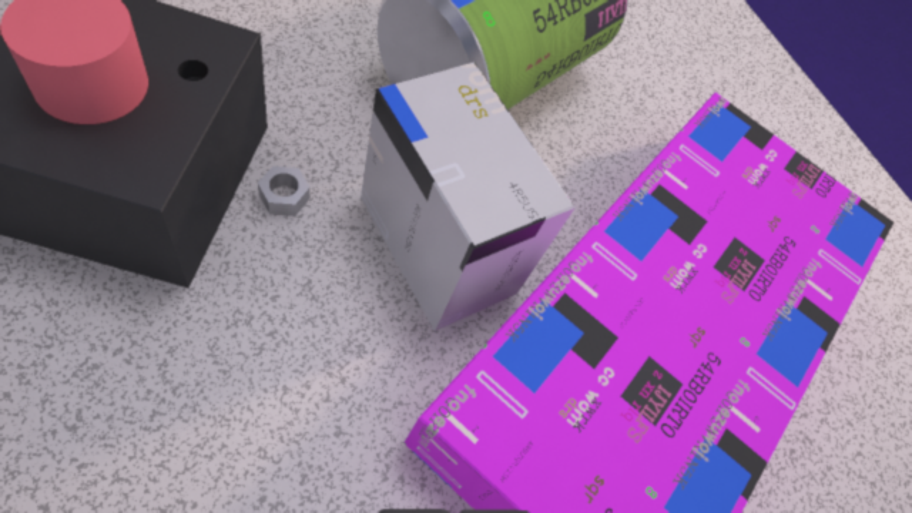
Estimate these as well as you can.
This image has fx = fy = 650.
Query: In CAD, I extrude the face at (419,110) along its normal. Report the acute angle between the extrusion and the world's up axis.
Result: 0°.
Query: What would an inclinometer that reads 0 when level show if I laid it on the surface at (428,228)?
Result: 90°.
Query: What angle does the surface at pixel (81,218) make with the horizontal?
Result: 90°.
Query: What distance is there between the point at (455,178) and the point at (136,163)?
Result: 0.108 meters.
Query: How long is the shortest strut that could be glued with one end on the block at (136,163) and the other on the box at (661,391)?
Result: 0.107 meters.
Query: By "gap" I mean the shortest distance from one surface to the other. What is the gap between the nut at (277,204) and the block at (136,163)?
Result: 0.010 meters.
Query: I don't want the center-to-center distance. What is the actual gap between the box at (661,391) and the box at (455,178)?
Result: 0.007 meters.
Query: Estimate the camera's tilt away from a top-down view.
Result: 31°.
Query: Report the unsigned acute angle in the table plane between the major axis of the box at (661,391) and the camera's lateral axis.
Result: 50°.
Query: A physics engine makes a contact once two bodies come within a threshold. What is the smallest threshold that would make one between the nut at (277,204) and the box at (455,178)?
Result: 0.023 meters.
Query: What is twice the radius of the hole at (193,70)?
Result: 0.011 meters.
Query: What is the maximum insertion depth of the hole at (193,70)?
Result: 0.009 meters.
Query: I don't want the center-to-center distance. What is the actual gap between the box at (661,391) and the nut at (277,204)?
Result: 0.103 meters.
